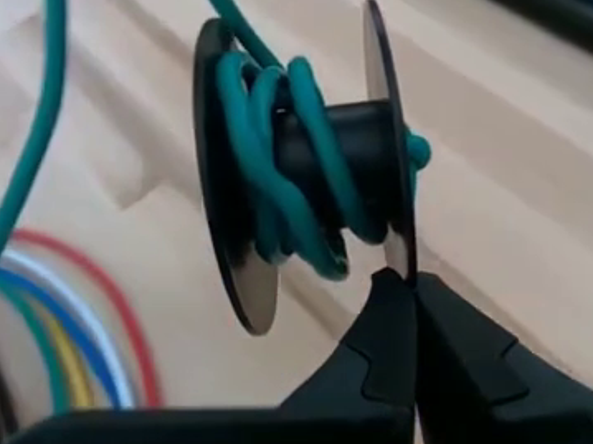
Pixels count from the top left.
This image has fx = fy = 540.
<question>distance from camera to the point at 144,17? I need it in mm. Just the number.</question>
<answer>344</answer>
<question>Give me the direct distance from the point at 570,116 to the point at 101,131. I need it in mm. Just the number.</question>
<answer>244</answer>
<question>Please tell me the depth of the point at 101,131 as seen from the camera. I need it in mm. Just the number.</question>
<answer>300</answer>
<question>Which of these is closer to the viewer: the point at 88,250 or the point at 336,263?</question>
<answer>point at 336,263</answer>
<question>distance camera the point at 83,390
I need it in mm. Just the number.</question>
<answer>224</answer>
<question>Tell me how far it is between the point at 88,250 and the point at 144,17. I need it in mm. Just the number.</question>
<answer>164</answer>
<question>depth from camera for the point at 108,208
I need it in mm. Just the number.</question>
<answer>272</answer>
